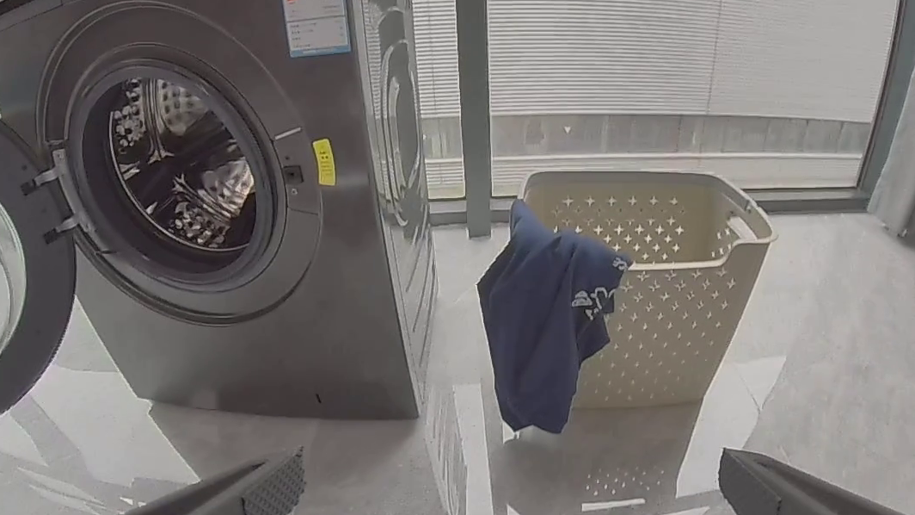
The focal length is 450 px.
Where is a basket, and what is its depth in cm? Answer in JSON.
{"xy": [696, 241], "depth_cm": 81.1}
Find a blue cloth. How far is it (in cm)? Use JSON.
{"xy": [547, 292], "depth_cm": 56.2}
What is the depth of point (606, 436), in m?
0.697
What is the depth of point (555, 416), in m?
0.612
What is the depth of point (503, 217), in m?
1.332
